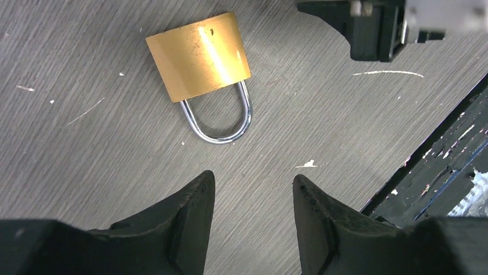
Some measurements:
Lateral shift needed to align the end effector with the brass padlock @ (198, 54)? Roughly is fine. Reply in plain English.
The sideways correction needed to align the end effector with the brass padlock @ (198, 54) is 4 centimeters to the left.
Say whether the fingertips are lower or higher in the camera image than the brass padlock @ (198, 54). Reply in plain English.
In the camera image, the fingertips appear lower than the brass padlock @ (198, 54).
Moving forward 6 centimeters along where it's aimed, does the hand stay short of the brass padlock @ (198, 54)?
Yes
